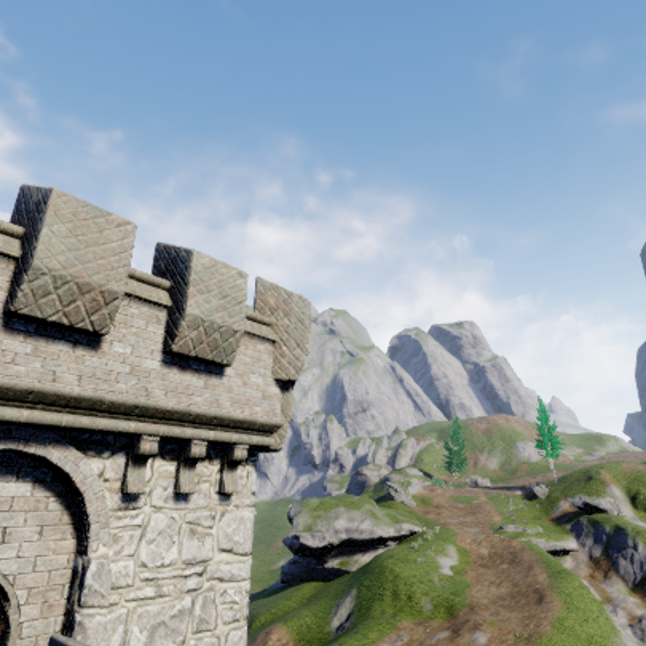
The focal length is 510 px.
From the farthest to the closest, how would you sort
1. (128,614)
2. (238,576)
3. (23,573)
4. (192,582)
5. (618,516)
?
1. (618,516)
2. (238,576)
3. (192,582)
4. (128,614)
5. (23,573)

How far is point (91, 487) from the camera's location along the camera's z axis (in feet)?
26.2

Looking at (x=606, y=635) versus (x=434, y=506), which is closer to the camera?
(x=606, y=635)

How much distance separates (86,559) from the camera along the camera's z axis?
25.8 ft

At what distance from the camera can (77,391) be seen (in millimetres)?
7508

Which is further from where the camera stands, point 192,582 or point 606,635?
point 606,635

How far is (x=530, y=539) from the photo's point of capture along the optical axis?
1976 inches

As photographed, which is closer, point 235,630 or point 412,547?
point 235,630

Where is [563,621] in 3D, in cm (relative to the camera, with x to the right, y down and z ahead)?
(1565, 1896, 3516)

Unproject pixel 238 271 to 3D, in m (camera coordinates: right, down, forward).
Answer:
(-1.61, -1.03, 9.80)

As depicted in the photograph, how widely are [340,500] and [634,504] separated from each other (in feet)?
107

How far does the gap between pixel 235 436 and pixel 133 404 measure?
2.32 metres

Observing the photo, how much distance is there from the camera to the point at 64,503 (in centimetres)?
802

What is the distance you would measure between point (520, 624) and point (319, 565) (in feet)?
78.1

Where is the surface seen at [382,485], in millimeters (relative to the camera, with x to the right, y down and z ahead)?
(8358, 22020, 73990)

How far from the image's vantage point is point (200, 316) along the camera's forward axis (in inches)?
350

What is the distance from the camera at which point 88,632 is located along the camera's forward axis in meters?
7.59

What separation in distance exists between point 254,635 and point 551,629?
24.1 m

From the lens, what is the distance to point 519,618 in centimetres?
3597

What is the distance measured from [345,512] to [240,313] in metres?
50.1

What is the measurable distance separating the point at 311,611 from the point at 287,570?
1297cm

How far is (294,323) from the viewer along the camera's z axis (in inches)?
443

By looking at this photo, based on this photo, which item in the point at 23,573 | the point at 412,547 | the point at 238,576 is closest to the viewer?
the point at 23,573
